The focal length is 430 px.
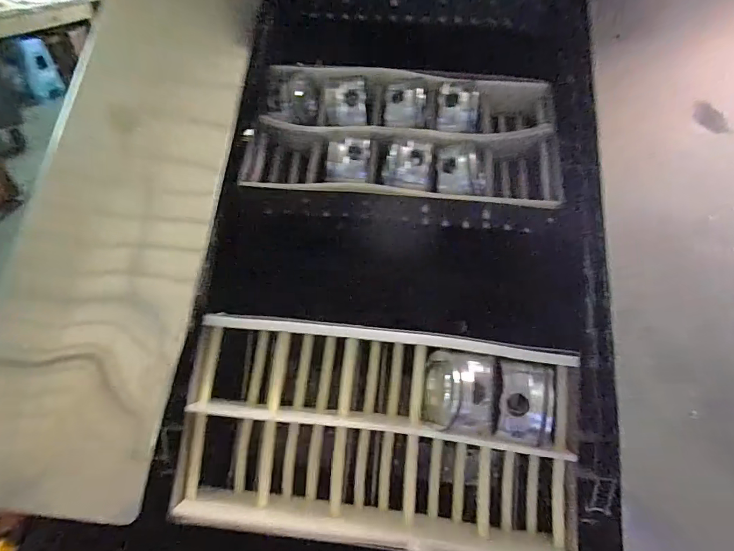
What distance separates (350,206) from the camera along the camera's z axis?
0.62 meters

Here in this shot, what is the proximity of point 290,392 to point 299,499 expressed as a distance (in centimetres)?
12.2

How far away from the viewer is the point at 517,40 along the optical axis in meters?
0.75

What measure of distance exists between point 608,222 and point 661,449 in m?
0.23

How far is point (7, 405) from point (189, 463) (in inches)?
7.35

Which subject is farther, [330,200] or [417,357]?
[330,200]

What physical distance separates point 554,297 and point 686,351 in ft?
0.57

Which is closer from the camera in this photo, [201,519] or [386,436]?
[201,519]

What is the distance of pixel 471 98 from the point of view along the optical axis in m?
0.58

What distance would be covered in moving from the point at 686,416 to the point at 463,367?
0.21m

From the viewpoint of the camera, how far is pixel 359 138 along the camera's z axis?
0.57m

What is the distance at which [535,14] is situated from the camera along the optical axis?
2.377ft

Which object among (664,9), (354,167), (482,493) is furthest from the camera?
(664,9)

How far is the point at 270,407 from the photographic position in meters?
0.49

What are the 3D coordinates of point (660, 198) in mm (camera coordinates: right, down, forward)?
(310, -81, 452)

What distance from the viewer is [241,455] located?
516 mm

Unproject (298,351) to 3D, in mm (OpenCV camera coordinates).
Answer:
(-86, 95, 534)

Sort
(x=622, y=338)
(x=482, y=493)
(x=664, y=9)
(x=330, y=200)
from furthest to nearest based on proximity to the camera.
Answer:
(x=664, y=9) > (x=330, y=200) > (x=482, y=493) > (x=622, y=338)

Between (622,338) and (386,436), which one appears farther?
(386,436)

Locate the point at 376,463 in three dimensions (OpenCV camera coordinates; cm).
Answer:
(1.1, 22.4, 51.1)

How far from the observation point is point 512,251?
0.60 metres

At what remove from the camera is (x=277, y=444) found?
1.666 ft

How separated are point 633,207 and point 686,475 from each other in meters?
0.26
